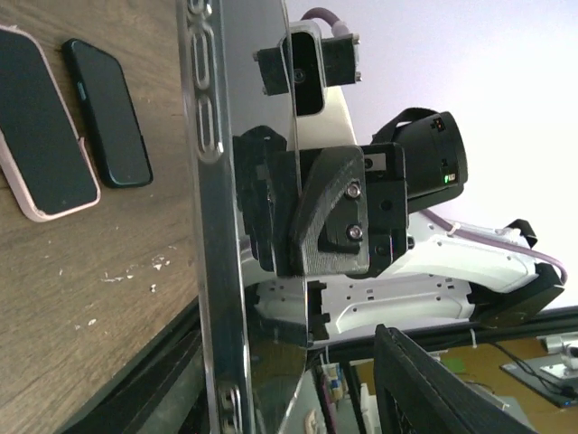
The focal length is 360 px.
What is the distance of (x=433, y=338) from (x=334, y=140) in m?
0.710

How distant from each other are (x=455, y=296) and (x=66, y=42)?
0.516 meters

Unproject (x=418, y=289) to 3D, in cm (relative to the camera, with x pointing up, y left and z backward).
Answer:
(-9.2, -16.6, -46.5)

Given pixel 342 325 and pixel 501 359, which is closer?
pixel 342 325

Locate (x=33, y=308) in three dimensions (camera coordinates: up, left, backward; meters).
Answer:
(-0.065, 0.191, -0.258)

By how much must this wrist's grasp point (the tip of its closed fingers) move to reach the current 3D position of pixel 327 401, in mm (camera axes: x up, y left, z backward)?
(-445, -91, -834)

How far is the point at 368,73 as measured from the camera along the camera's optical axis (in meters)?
0.729

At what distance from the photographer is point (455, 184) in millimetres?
262

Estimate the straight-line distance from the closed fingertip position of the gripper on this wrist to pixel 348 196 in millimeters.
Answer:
98

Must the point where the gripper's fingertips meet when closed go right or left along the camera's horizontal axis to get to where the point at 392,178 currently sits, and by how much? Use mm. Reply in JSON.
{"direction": "right", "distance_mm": 55}

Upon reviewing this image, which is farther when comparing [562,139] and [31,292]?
[562,139]

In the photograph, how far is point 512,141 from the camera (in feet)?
2.320

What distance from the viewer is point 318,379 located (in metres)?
0.927

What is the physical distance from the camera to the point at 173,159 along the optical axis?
19.62 inches

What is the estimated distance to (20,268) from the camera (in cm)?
25.5

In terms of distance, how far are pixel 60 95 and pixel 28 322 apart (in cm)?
19.5

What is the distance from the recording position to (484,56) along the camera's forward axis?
0.684 metres

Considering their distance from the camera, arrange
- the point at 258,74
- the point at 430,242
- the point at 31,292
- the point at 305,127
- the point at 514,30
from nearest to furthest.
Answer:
the point at 258,74, the point at 305,127, the point at 31,292, the point at 430,242, the point at 514,30

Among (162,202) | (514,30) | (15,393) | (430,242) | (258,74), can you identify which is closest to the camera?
(258,74)

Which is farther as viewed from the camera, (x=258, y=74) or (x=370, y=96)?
(x=370, y=96)

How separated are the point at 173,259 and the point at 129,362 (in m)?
0.138

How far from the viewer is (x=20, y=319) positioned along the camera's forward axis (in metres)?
0.247

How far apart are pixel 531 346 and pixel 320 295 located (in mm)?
603

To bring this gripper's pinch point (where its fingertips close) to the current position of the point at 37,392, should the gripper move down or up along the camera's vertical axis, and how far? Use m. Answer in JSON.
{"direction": "down", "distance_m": 0.087}

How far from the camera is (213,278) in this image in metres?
0.074

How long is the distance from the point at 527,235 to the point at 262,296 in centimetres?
41.4

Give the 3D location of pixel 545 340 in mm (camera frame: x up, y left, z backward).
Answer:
(-264, -555, -768)
